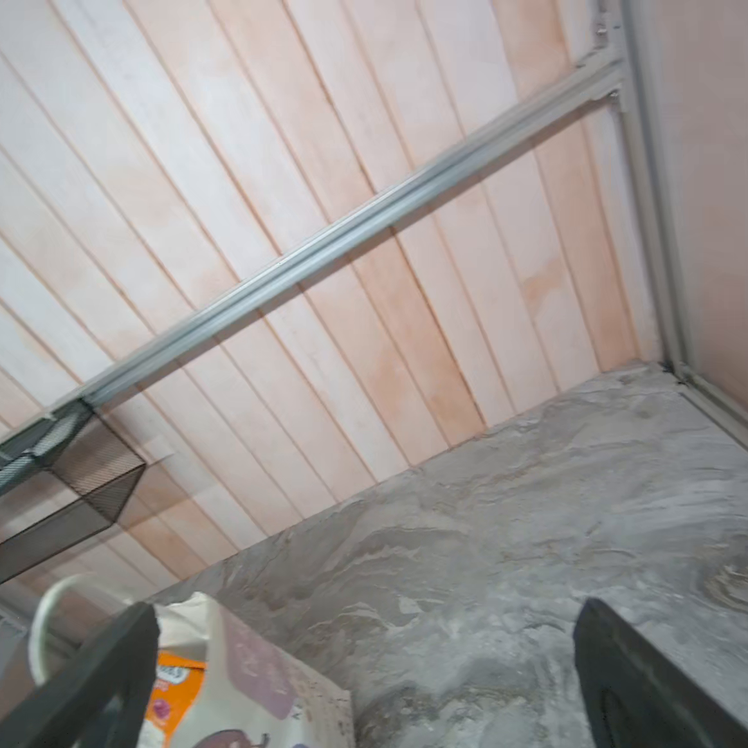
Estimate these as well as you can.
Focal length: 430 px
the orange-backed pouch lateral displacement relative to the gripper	13.1 centimetres to the left
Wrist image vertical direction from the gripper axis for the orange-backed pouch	down
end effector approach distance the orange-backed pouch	12.4 centimetres
